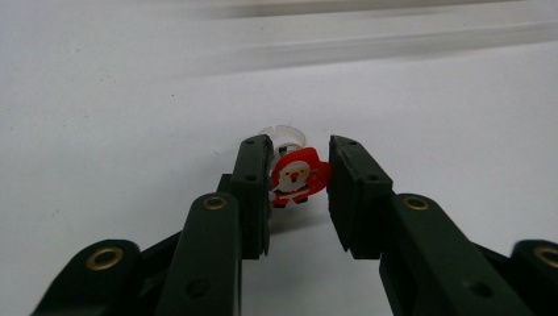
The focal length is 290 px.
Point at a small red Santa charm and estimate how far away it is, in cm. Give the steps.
Pixel: (300, 174)
Opposite edges: (273, 183), (329, 167)
Span in pixels = √((329 − 273)² + (183 − 167)²) = 58 px
Physical span ≈ 2.0 cm
Depth = focal length × physical span / span in pixels = 290 × 2.0 / 58 = 10.0 cm
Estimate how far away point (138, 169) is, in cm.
11.9
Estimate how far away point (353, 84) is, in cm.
15.3
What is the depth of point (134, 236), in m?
0.108
